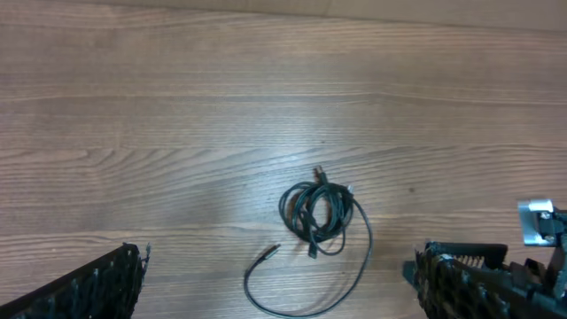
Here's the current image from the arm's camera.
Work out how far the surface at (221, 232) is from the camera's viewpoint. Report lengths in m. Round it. ~0.45 m
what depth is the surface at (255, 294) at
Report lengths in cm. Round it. ~44 cm
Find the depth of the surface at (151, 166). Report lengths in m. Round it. ~0.45 m
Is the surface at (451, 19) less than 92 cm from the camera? yes
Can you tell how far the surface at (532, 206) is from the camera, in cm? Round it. ~25 cm
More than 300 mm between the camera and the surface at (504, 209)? yes
